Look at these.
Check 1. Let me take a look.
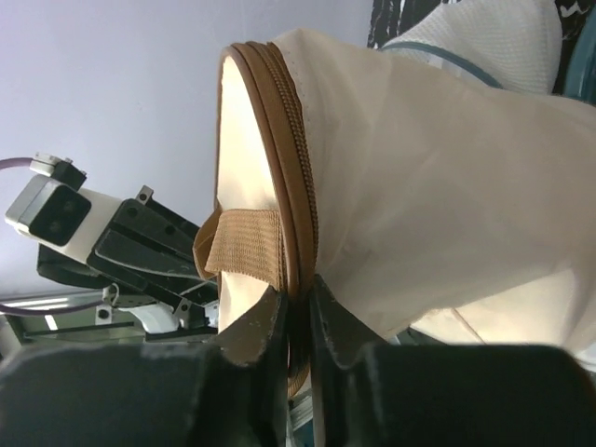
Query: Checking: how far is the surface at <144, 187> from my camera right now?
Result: 316 millimeters
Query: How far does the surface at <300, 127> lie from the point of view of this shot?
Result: 130 millimeters
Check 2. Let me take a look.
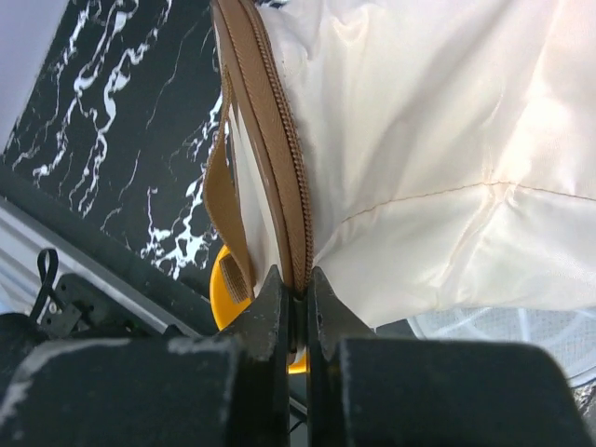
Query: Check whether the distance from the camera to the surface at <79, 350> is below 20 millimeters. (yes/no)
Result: No
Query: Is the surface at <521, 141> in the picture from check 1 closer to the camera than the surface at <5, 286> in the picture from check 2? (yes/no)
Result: Yes
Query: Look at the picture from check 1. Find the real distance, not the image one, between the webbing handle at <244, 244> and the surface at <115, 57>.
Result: 632 millimeters
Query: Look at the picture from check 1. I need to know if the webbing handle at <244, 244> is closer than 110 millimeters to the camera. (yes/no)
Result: No
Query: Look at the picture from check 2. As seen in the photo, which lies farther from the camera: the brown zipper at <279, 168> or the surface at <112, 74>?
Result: The surface at <112, 74>
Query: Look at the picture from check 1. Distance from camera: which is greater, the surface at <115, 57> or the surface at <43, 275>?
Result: The surface at <115, 57>
